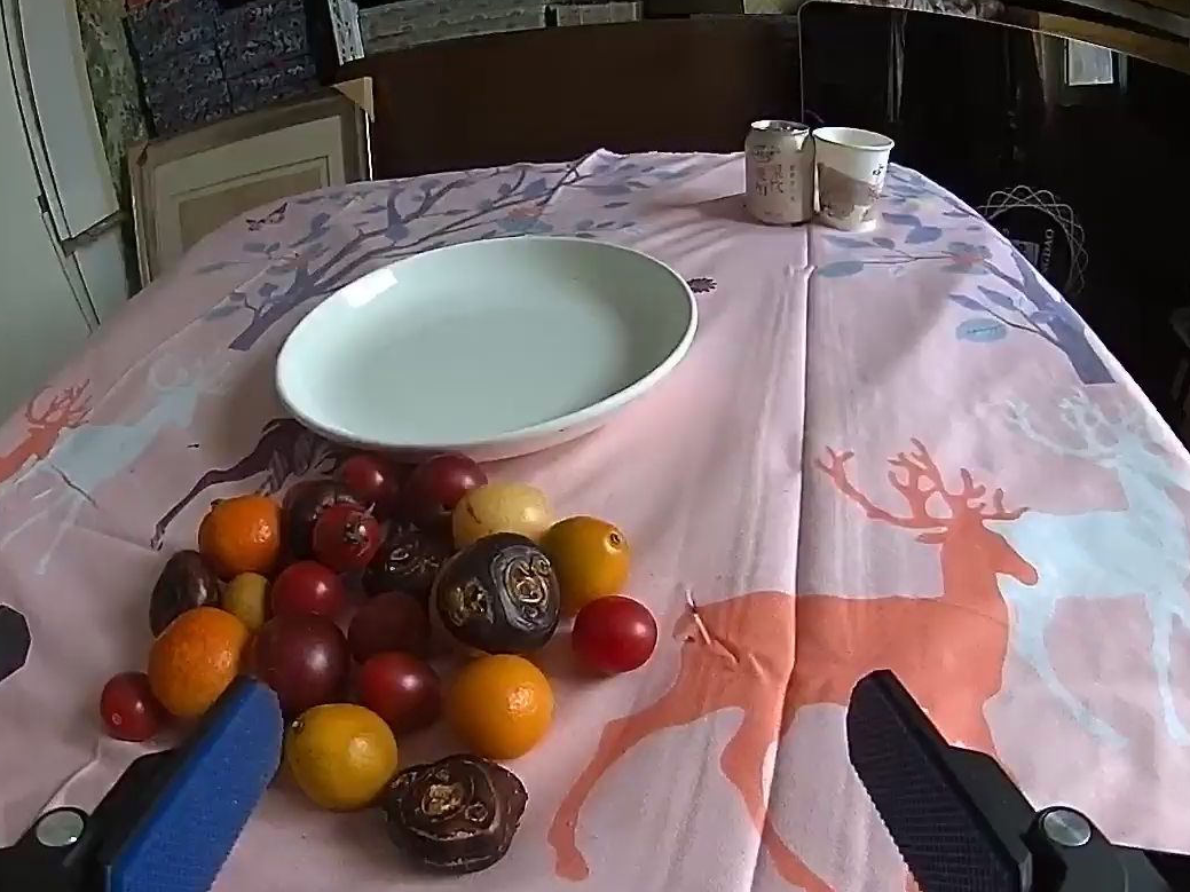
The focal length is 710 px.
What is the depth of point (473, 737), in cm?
21.9
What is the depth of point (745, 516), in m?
0.311
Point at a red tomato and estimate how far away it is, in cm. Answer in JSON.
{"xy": [615, 633], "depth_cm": 24.7}
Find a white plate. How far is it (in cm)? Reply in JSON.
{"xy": [488, 349], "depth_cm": 44.6}
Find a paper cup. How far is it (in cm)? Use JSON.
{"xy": [850, 158], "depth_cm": 52.3}
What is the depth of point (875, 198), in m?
0.550
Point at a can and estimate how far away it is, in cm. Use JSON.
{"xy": [780, 179], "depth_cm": 56.5}
